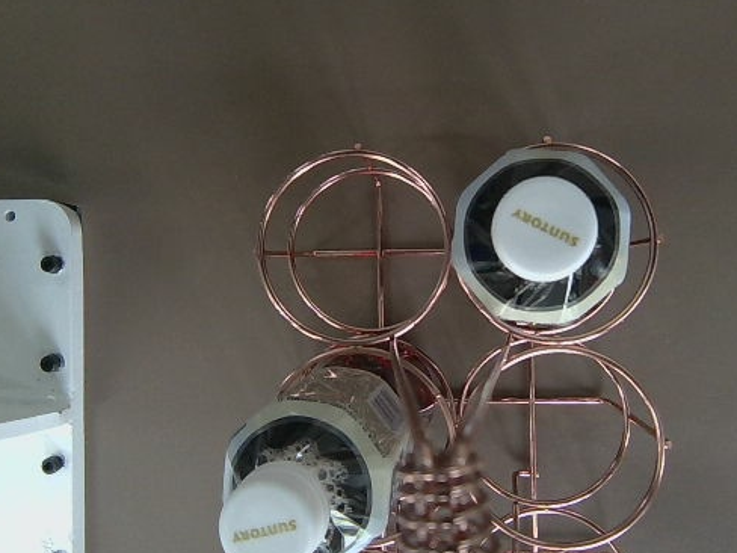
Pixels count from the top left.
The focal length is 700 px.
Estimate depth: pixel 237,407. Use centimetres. 43.9
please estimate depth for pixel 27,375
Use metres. 0.446
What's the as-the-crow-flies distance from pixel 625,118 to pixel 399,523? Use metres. 0.275
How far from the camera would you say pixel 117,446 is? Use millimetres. 450
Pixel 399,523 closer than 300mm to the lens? Yes
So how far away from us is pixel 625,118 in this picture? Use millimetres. 405
